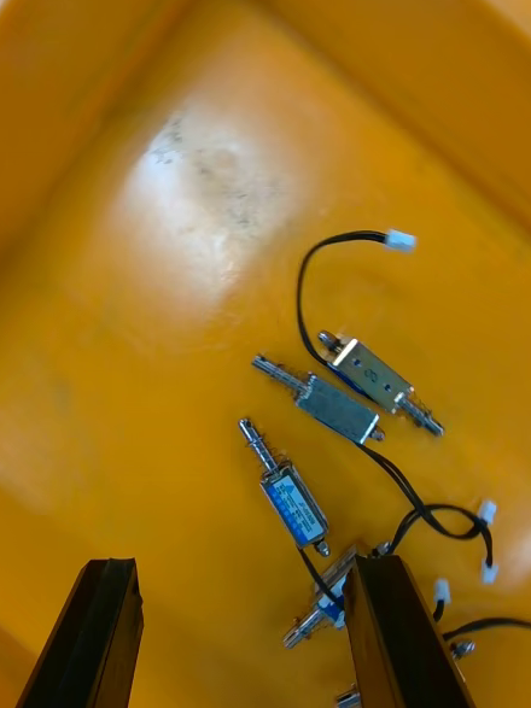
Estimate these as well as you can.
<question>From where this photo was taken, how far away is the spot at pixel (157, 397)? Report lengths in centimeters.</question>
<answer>Somewhere near 19.2 cm.</answer>
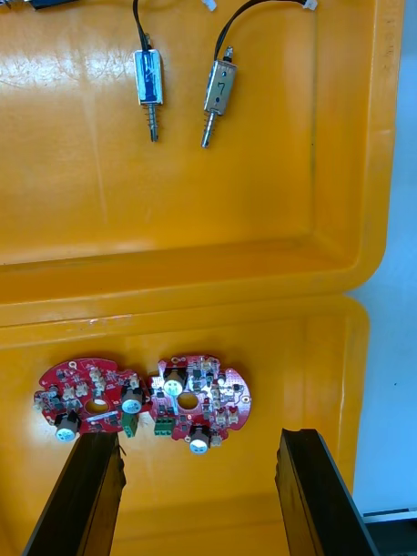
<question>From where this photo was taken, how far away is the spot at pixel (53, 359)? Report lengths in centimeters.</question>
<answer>Somewhere near 29.3 cm.</answer>
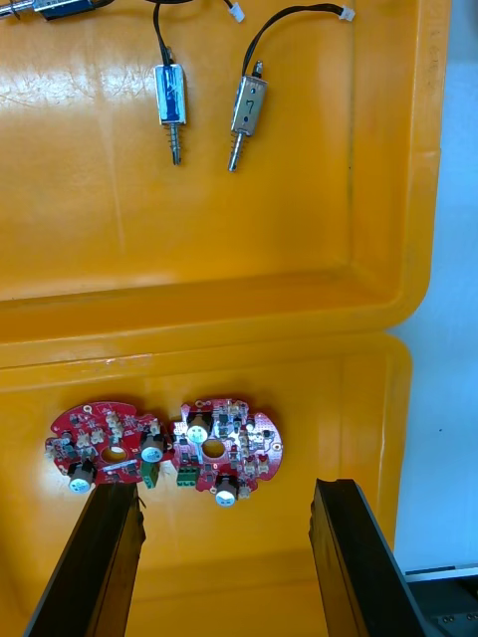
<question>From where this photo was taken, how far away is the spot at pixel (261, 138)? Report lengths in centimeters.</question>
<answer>Somewhere near 24.3 cm.</answer>
